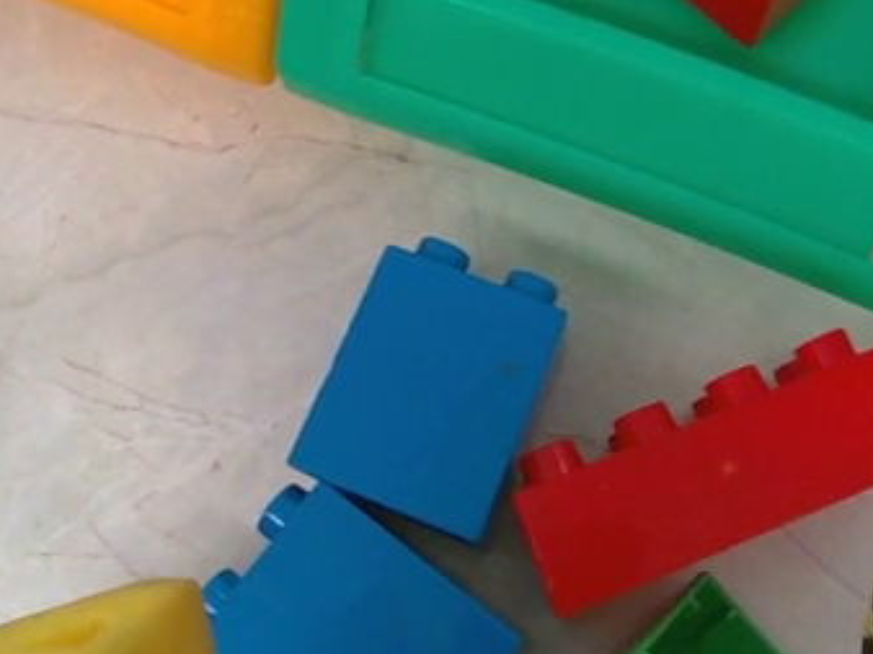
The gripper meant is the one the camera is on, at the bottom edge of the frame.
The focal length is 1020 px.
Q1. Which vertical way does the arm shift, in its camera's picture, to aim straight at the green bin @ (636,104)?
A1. up

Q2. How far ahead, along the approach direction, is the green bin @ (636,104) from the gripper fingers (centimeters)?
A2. 9cm

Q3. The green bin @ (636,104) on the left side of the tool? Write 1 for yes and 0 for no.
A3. 0

